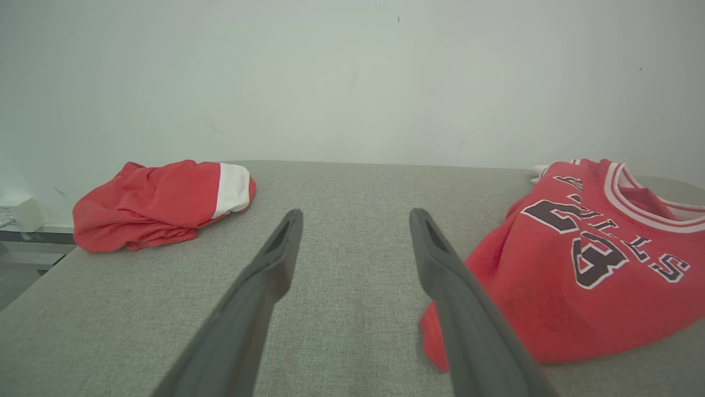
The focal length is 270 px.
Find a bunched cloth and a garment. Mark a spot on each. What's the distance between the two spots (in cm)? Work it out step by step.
Bunched cloth: at (160, 200), depth: about 27.9 cm
Garment: at (584, 264), depth: about 22.4 cm
Offset across the image: about 41.0 cm
Depth offset = 27.9 - 22.4 = 5.5 cm
Straight-line distance = sqrt(offset across the image^2 + depth offset^2) = sqrt(41.0^2 + 5.5^2) = 41.4 cm
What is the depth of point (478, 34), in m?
0.533
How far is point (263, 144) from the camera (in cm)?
62.9
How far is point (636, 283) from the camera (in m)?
0.210
